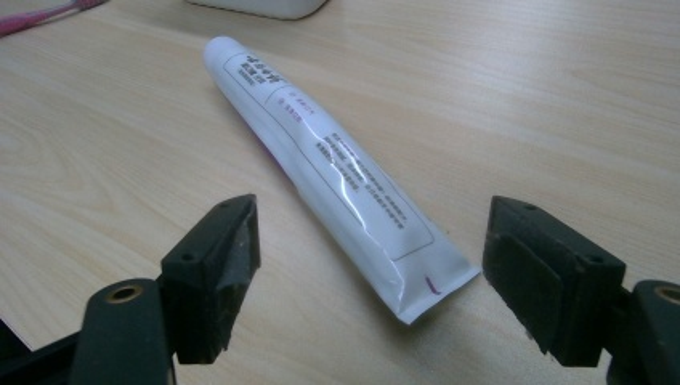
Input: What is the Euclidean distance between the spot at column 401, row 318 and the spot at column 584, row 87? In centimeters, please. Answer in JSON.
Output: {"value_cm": 16.7}
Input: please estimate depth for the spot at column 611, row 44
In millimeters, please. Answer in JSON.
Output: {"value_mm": 204}
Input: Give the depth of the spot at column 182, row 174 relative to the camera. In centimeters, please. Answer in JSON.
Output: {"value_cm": 18.9}
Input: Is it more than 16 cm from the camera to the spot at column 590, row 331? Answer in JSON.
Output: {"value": false}
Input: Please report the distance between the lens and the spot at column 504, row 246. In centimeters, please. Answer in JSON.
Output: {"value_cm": 8.6}
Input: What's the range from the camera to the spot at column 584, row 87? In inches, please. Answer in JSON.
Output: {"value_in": 7.4}
